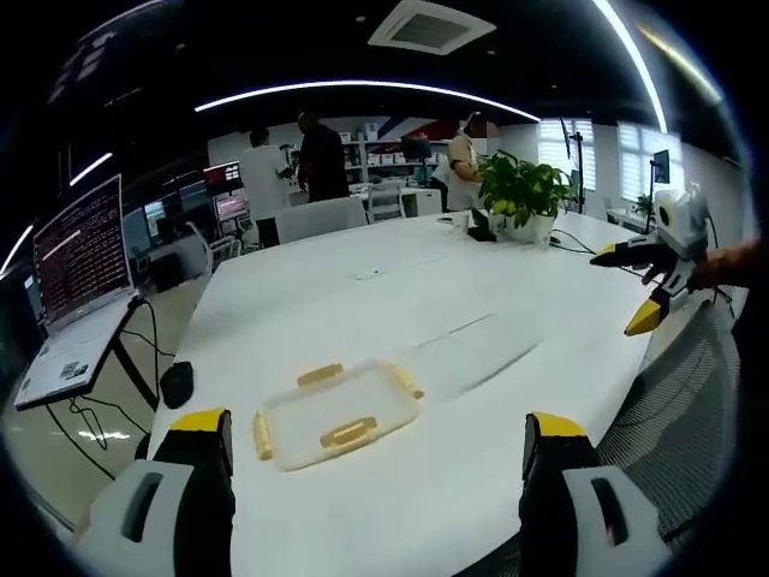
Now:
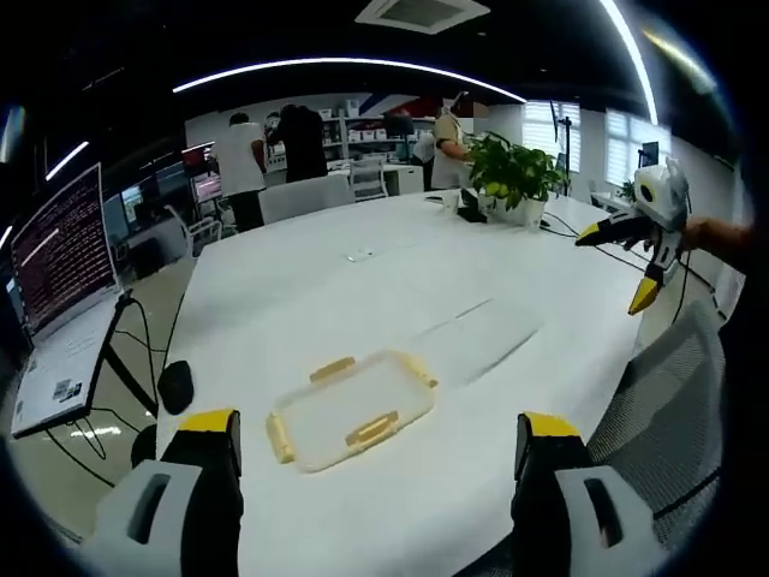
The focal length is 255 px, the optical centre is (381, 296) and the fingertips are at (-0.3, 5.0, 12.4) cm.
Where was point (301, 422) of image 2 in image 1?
[287, 424]
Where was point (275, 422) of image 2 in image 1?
[260, 421]
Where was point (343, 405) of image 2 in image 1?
[326, 410]
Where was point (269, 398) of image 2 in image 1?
[260, 399]
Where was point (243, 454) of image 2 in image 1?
[234, 455]
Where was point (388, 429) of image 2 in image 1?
[367, 435]
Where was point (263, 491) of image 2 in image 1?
[255, 491]
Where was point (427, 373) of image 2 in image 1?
[412, 384]
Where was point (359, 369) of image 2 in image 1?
[347, 378]
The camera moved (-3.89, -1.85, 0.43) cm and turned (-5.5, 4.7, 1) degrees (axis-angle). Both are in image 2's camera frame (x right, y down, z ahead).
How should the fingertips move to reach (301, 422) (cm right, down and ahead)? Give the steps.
In image 1: (287, 424)
Lens distortion: too large to triangulate
Estimated depth ≈ 25.8 cm
Right of the camera ≈ -9.2 cm
Down from the camera ≈ 14.4 cm
Offset = (right, down, depth) - fingertips = (-9.2, 14.4, 25.8) - (-0.3, 5.0, 12.4) = (-8.9, 9.4, 13.4) cm
Between the fingers? no
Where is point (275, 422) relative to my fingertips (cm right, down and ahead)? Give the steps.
In image 1: (260, 421)
Lens distortion: too large to triangulate
Estimated depth ≈ 24.6 cm
Right of the camera ≈ -12.0 cm
Down from the camera ≈ 14.2 cm
Offset = (right, down, depth) - fingertips = (-12.0, 14.2, 24.6) - (-0.3, 5.0, 12.4) = (-11.7, 9.2, 12.2) cm
Between the fingers? no
